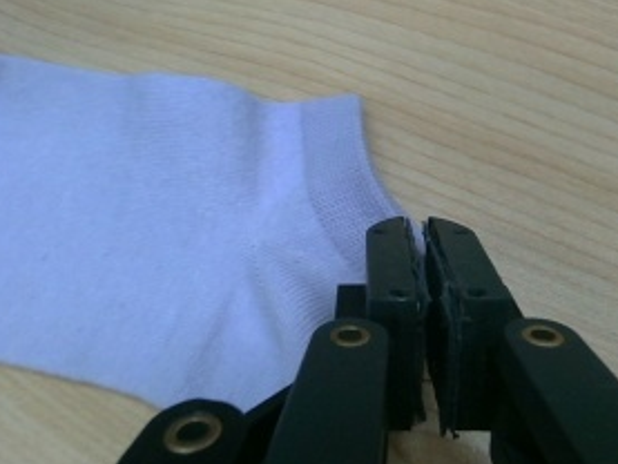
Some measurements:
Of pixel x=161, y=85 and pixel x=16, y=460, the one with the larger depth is pixel x=161, y=85.
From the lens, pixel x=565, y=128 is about 12.5 cm away.
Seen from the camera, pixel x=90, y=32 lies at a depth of 16.8 cm.
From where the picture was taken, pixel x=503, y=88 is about 13.3 cm away.
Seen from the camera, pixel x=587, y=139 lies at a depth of 12.2 cm.
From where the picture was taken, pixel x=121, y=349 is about 11.9 cm away.
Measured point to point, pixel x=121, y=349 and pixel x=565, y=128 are 12.6 cm apart.
